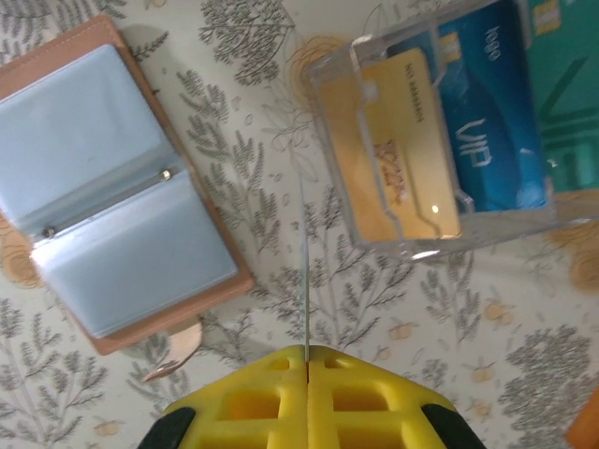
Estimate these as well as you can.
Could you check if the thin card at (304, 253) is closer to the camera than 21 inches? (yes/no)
yes

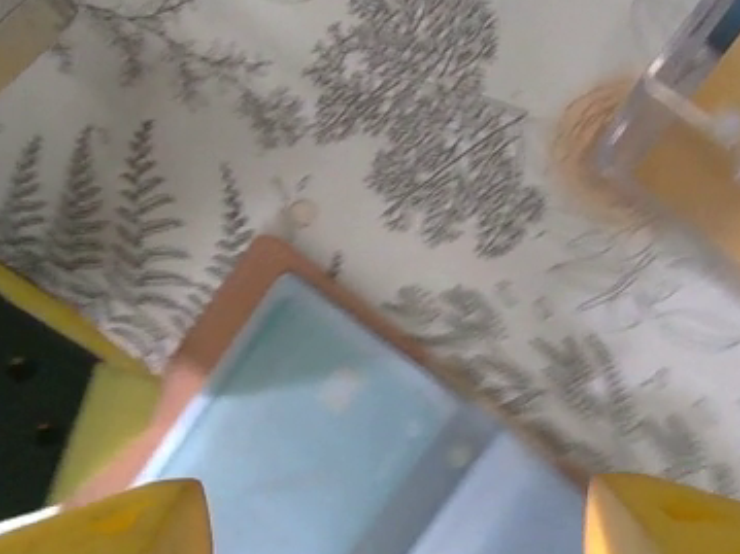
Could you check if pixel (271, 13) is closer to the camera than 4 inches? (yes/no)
no

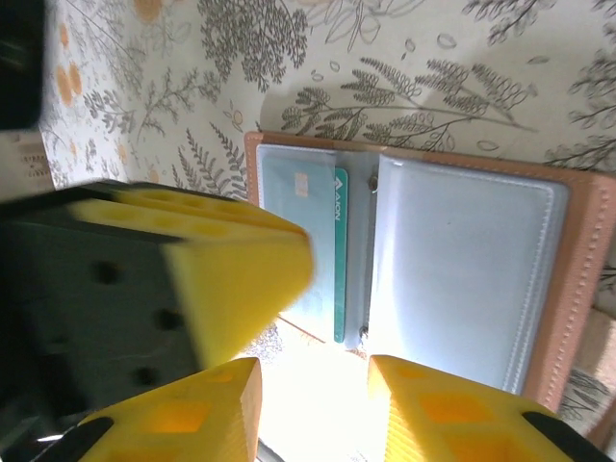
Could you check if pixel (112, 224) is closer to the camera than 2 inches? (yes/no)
no

